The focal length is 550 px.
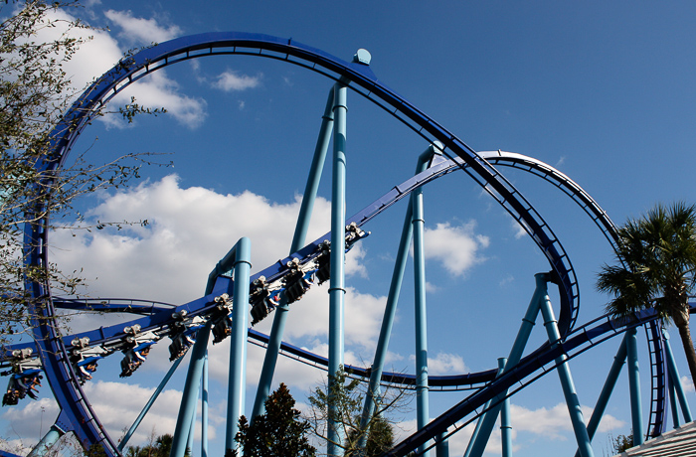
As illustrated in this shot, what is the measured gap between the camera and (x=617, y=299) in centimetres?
795

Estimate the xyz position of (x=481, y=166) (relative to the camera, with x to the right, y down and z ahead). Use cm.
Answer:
(324, -150, 1328)

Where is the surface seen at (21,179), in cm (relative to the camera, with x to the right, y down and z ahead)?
(-261, -39, 439)

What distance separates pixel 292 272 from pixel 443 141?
482cm

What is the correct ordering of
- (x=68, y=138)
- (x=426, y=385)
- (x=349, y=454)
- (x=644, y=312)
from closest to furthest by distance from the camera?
(x=349, y=454), (x=68, y=138), (x=426, y=385), (x=644, y=312)

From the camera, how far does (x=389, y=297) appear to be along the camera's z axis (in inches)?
527

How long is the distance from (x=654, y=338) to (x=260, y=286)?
11.2 metres

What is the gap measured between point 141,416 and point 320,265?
6603mm

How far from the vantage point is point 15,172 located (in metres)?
4.32

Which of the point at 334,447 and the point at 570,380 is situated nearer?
the point at 334,447

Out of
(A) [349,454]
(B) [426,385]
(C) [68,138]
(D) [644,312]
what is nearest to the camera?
(A) [349,454]

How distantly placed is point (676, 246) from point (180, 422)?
9.31m

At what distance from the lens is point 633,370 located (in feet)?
44.7

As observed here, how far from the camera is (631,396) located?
13547 millimetres

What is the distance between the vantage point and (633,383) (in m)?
13.6

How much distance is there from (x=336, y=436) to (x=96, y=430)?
421cm

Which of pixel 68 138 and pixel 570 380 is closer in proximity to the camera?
pixel 68 138

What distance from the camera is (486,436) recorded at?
37.6 feet

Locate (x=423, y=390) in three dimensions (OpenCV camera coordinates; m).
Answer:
(1.55, 3.36, 11.34)

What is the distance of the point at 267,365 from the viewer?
435 inches

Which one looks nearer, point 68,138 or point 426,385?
point 68,138

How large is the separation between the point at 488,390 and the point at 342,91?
7000mm

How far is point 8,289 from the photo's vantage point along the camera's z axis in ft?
13.9
